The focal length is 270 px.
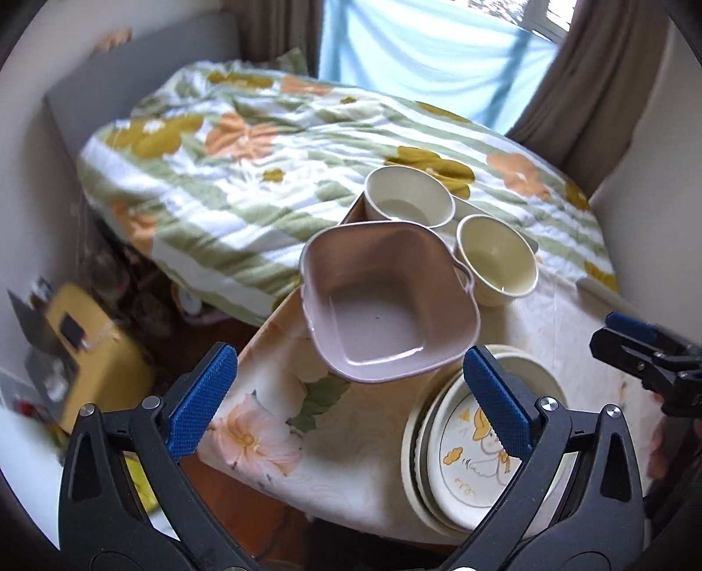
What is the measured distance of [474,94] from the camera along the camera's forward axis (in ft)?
3.51

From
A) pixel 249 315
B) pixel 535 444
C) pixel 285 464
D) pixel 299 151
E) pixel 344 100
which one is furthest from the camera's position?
pixel 344 100

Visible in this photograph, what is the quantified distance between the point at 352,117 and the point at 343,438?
934 mm

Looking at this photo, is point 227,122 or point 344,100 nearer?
point 227,122

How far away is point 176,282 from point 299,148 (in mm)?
509

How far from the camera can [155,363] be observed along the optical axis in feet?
2.50

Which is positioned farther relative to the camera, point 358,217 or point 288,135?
point 288,135

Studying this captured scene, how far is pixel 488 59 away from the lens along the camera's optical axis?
89.2 cm

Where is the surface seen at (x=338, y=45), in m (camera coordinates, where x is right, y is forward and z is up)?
(-0.065, 1.086, 1.231)

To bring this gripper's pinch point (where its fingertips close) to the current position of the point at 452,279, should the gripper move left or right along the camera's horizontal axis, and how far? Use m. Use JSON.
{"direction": "right", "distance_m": 0.091}

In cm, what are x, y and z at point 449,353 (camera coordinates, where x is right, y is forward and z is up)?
(7.9, 19.9, -6.5)

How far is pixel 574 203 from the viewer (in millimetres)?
823

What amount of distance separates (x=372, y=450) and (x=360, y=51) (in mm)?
1600

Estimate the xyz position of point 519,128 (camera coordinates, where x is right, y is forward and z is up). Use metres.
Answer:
(0.830, 1.003, 0.707)

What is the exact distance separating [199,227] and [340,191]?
340 millimetres

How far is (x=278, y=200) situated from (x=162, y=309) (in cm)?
75.4

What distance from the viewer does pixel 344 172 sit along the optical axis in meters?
0.67

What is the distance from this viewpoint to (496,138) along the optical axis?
910 mm

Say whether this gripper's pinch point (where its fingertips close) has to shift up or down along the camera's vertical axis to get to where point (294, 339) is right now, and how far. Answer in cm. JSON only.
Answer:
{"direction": "down", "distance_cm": 2.8}

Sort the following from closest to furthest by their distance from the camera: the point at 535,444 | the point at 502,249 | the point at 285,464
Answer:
the point at 535,444 → the point at 285,464 → the point at 502,249

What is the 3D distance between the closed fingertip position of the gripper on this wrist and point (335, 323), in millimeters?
125

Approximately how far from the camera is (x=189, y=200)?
1.852 feet

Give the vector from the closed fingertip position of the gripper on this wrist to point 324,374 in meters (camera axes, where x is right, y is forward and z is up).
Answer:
(-0.023, 0.095, -0.055)

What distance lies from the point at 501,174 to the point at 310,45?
1192 millimetres

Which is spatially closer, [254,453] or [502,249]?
[254,453]

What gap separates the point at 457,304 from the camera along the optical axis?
22.2cm

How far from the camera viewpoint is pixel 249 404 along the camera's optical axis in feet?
0.65
